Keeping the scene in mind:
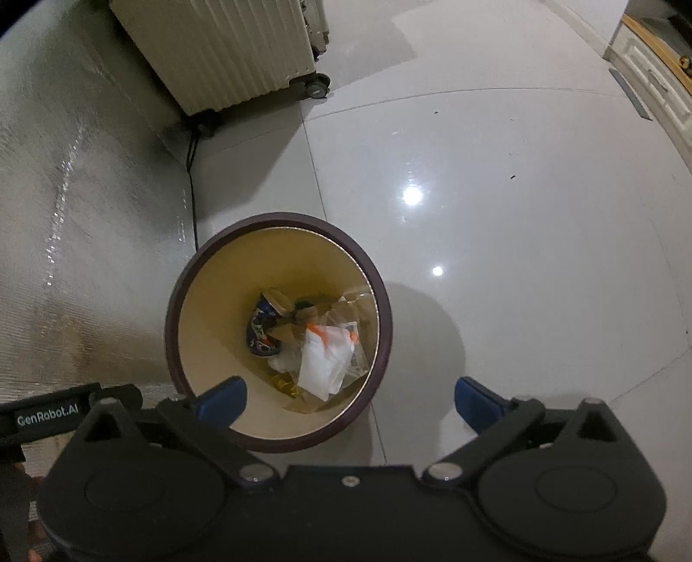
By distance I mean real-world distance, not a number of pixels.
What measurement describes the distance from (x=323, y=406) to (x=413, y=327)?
206 mm

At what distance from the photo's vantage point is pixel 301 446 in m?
0.282

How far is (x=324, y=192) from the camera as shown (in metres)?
0.620

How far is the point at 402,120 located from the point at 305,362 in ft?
1.851

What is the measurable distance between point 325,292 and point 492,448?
0.494 meters

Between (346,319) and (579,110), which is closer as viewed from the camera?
(346,319)

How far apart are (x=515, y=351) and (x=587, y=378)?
0.575 ft

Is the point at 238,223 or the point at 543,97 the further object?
the point at 543,97

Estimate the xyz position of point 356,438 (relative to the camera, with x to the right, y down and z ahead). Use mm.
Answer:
(4, 235, 514)

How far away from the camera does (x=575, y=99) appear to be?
620 mm

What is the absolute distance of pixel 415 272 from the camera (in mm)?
565

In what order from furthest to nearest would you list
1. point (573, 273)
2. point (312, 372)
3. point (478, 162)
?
point (478, 162)
point (573, 273)
point (312, 372)

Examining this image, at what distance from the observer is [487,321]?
20.95 inches

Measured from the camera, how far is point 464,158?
60.6cm

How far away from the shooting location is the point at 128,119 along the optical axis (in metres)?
0.399

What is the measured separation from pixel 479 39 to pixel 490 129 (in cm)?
43.9

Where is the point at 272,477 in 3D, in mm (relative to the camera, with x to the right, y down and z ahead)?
(-16, 34, 54)

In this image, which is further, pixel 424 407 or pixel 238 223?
pixel 424 407

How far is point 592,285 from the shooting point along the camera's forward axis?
518 mm

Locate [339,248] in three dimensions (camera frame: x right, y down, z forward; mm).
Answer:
(-14, -53, 323)

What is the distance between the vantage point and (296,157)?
648mm

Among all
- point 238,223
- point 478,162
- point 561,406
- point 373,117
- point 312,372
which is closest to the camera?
point 238,223

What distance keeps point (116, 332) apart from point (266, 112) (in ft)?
2.092
